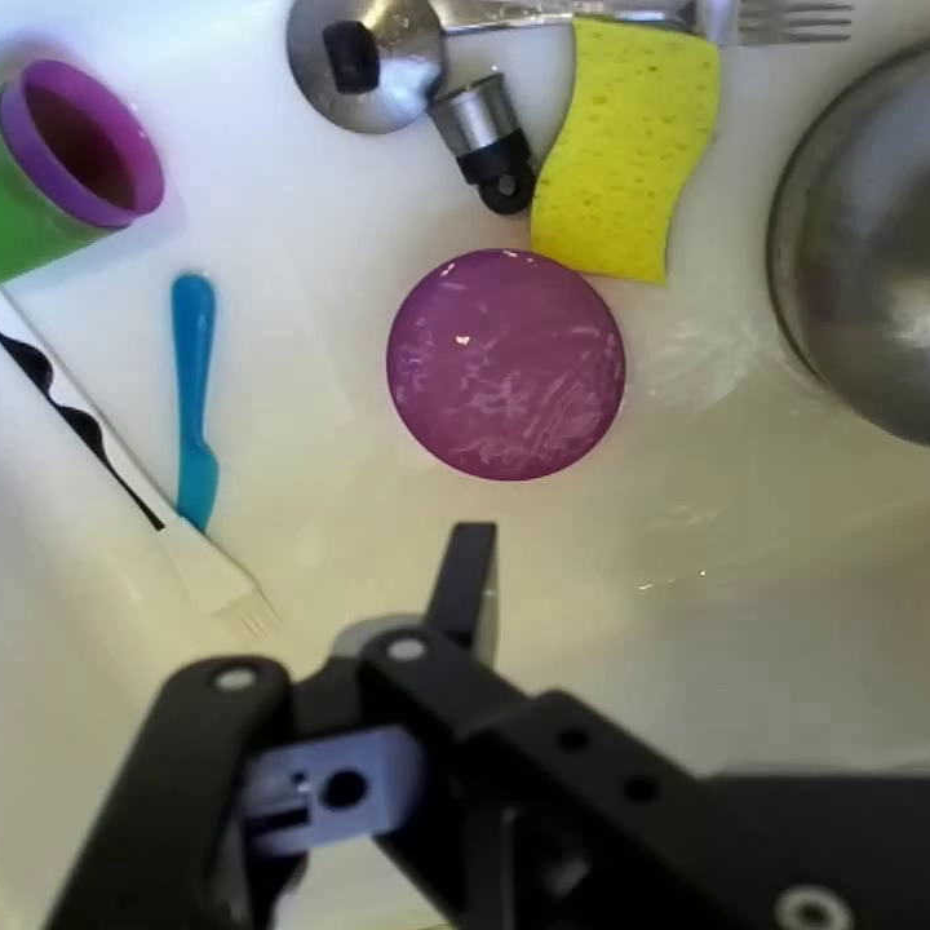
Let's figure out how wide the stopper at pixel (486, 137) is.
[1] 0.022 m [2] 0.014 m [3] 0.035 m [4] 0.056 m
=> 3
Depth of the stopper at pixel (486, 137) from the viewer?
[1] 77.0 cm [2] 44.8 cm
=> 2
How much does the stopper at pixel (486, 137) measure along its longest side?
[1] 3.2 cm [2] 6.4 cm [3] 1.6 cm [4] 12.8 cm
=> 2
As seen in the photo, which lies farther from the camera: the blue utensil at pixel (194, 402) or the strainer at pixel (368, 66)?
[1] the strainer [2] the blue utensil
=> 2
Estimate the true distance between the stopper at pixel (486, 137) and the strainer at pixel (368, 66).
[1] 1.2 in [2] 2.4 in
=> 2
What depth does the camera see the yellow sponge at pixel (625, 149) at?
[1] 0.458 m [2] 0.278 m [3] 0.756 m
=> 1
